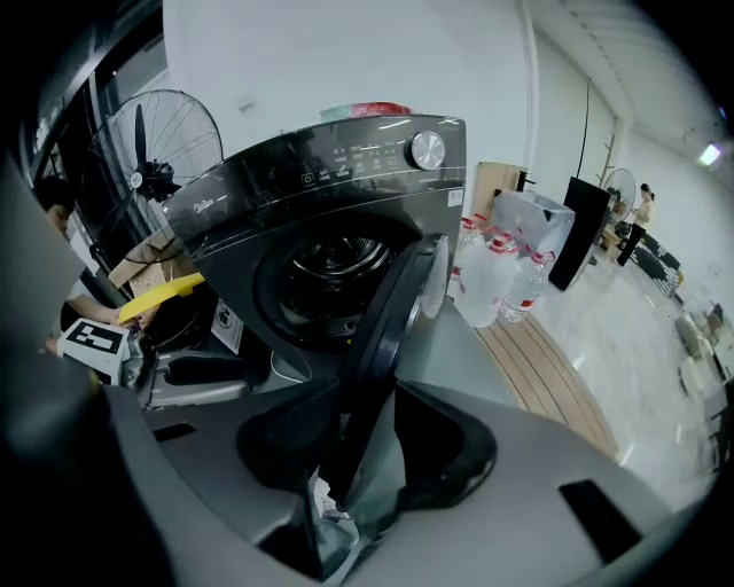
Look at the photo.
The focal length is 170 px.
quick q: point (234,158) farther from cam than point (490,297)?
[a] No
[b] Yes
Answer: [a]
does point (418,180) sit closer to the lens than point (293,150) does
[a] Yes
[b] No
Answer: [b]
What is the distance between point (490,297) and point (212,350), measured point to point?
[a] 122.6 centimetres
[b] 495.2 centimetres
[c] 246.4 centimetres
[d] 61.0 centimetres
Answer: [a]
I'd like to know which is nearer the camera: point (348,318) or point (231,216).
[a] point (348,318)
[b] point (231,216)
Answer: [b]
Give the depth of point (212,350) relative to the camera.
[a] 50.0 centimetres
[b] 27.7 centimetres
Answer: [a]
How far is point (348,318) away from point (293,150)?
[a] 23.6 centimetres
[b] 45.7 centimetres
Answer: [b]
